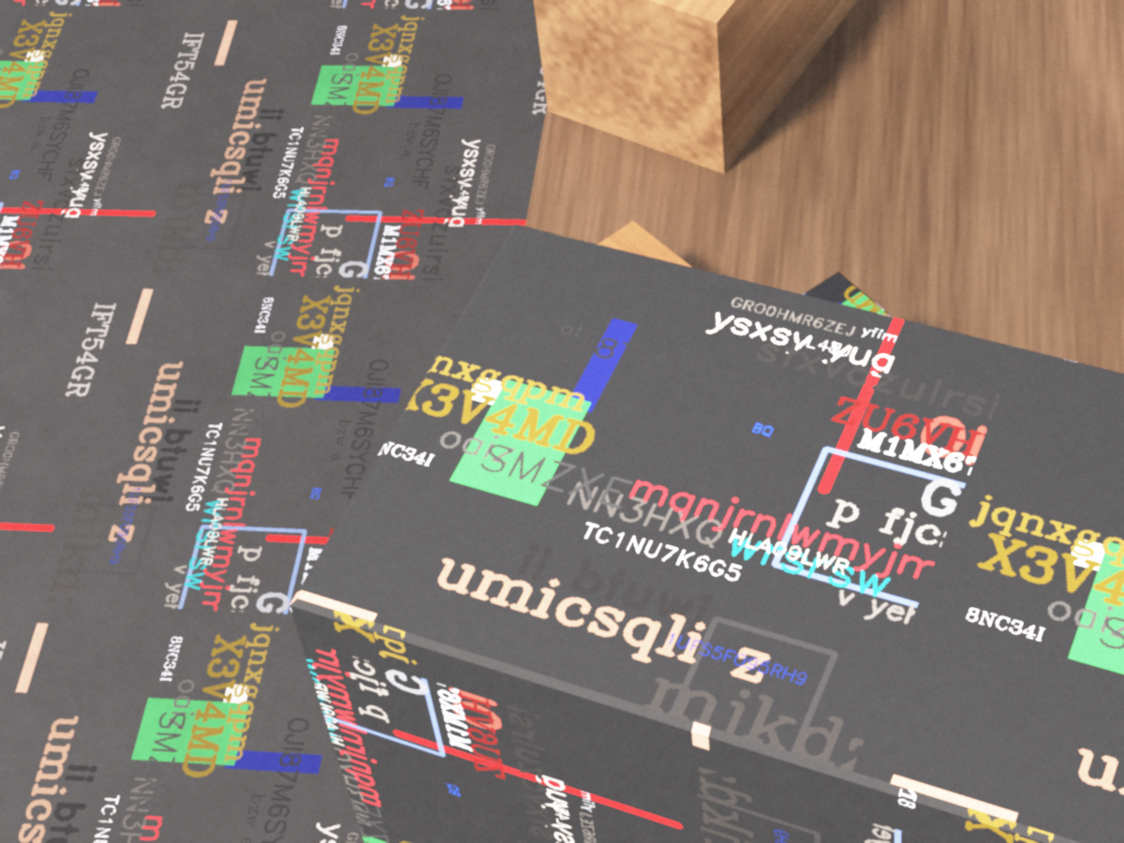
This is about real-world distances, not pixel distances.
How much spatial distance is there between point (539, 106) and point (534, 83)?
2.7 cm

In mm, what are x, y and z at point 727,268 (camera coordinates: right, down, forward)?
(42, -39, 593)

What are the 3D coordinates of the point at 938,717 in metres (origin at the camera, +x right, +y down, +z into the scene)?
(0.041, 0.032, 0.249)

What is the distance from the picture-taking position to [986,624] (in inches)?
10.08

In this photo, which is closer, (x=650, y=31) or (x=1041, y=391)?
(x=1041, y=391)

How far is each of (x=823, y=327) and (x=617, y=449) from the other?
0.031m

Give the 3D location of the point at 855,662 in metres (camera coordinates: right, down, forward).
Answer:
(0.032, 0.027, 0.254)

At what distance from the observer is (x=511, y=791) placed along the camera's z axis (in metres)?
0.280

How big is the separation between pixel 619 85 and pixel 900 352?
34.1cm

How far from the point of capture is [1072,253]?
23.06 inches

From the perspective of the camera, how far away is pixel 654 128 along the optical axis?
2.026 feet

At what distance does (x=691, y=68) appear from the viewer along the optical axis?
592 mm

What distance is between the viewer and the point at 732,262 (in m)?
0.594

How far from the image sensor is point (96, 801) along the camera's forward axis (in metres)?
1.477

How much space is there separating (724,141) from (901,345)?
13.01 inches

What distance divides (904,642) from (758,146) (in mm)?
378

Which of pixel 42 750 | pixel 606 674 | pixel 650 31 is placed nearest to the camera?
pixel 606 674

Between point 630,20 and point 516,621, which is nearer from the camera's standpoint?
point 516,621

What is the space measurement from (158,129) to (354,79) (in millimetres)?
164

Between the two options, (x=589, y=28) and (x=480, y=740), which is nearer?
(x=480, y=740)

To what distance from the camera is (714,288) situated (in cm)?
29.2

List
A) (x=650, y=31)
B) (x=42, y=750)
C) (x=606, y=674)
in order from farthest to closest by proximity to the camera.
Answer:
(x=42, y=750)
(x=650, y=31)
(x=606, y=674)

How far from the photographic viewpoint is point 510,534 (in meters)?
0.270
